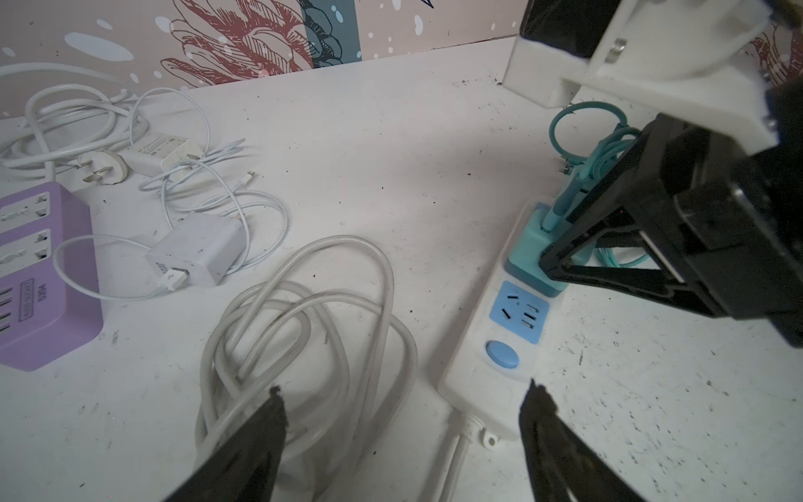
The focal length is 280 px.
Turn the image a quarter turn counterclockwise. Which of the plug seen at <104, 168> or the white power strip seen at <483, 388> would then be further left? Answer in JSON.
Answer:
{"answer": "the plug"}
Suppose the image were accidentally flipped horizontally. Would the plug seen at <104, 168> then show up to the right or left of the white power strip seen at <483, 388>? Answer in JSON.
Answer:
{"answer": "right"}
Suppose this photo were printed on window glass so it reads correctly from indoors. Seen from indoors, is the white power strip seen at <483, 388> to the right or left of the plug seen at <104, 168>? Answer in JSON.
Answer:
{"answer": "right"}
If the only one of the white power strip seen at <483, 388> and the plug seen at <104, 168> left unmoved is the one nearest the lens, is the plug seen at <104, 168> left unmoved? Answer in JSON.
Answer:
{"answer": "no"}
If the camera faces along -z, as in OpenGL, which would have the smaller z coordinate, the plug seen at <104, 168> or the white power strip seen at <483, 388>? Answer in JSON.
Answer:
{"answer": "the plug"}
